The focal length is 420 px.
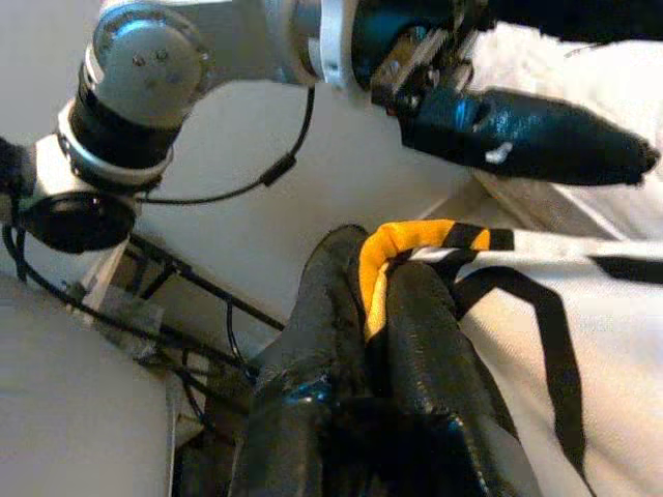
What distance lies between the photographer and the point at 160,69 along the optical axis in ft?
0.642

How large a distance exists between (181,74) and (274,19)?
0.196ft

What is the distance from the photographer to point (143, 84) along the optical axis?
0.202m

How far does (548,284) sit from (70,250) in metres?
0.282

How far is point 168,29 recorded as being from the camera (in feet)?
0.596

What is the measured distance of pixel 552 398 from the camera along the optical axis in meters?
0.085

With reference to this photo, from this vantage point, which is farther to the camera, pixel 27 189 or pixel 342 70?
pixel 27 189

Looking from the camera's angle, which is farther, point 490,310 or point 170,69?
point 170,69

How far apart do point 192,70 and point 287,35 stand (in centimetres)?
6.3

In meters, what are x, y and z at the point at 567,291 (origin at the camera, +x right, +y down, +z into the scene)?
(0.053, 0.010, 0.093)

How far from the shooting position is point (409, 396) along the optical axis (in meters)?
0.060

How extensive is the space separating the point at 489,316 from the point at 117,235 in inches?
10.01

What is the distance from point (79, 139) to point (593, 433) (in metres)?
0.268

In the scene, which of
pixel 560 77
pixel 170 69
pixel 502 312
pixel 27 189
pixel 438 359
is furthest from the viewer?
pixel 560 77

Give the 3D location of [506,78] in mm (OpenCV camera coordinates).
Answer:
(196, -187, 454)

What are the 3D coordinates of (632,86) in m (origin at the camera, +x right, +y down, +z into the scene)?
(0.227, -0.121, 0.308)

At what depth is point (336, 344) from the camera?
65 millimetres

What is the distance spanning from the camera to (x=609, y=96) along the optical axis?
32.4cm

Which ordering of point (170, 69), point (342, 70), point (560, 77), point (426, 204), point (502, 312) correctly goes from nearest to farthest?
point (502, 312) < point (342, 70) < point (170, 69) < point (560, 77) < point (426, 204)

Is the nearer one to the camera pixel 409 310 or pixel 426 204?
pixel 409 310

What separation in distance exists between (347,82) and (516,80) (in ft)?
1.145

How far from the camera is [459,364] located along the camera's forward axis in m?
0.062

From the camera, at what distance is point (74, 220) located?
25.7 cm
